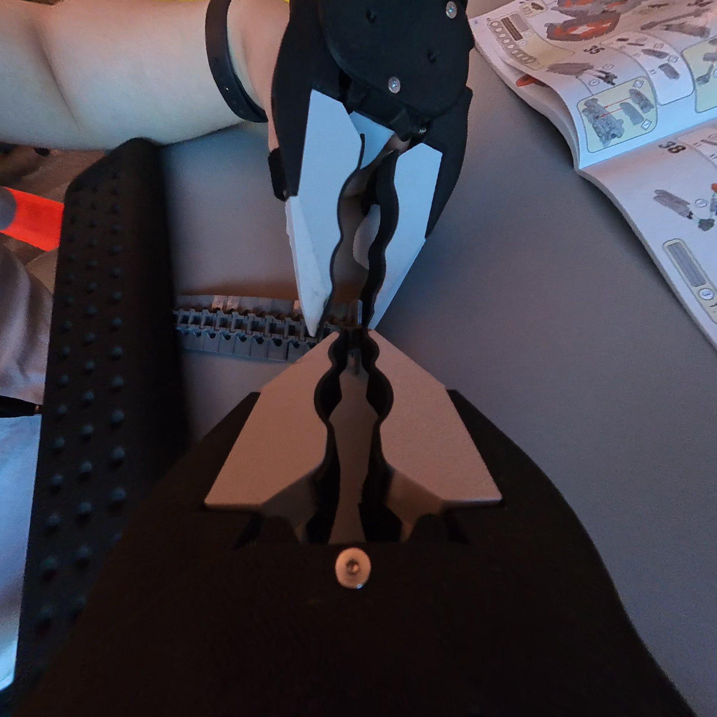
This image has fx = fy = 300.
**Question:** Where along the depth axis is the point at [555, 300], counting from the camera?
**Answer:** 16.3 cm

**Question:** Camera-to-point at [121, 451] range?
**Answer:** 16.6 cm

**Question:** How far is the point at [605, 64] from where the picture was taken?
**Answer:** 18.0 cm

